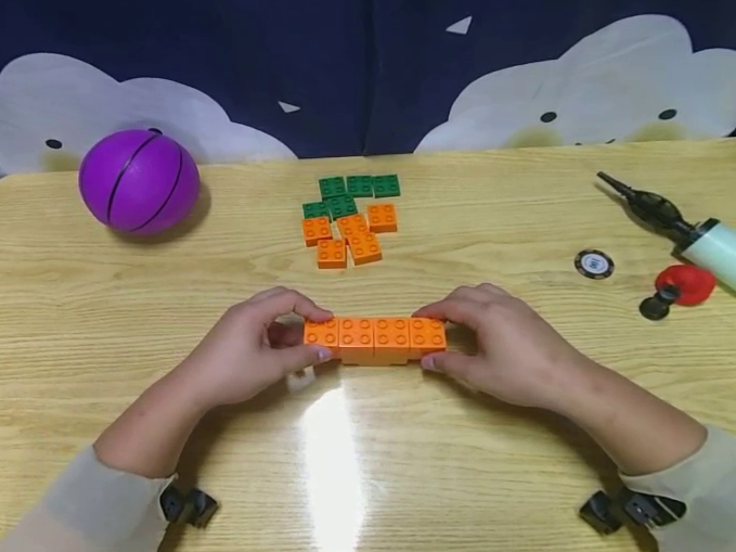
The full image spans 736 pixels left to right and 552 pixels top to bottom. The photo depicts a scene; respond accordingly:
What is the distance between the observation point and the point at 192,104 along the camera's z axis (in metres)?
0.573

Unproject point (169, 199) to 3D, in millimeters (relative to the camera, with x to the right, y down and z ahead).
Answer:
(-217, -93, 542)

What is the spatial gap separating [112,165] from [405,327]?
1.154ft

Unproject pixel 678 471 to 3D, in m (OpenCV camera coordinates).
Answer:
(0.202, 0.141, 0.376)

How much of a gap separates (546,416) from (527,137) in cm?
36.8

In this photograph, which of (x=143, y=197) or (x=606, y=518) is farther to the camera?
(x=143, y=197)

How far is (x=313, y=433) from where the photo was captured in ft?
1.630

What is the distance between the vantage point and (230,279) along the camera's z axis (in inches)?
22.74

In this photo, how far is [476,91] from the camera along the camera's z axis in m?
0.591

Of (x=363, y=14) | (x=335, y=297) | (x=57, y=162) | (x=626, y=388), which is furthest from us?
(x=57, y=162)

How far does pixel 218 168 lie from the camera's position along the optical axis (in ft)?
2.159

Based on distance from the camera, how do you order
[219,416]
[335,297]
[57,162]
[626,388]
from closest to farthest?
[626,388] < [219,416] < [335,297] < [57,162]

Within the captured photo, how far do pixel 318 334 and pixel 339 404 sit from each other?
8.8cm

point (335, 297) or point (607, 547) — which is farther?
point (335, 297)

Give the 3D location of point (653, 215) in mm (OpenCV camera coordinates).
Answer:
(307, -74, 596)

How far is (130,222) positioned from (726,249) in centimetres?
60.9

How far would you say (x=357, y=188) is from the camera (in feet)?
2.071

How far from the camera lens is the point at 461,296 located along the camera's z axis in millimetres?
469

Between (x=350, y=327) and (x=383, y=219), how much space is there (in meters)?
0.176

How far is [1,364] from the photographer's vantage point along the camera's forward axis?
0.527 m

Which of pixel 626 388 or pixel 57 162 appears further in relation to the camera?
pixel 57 162

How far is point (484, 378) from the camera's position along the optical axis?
0.426m

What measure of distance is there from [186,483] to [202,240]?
0.965 ft
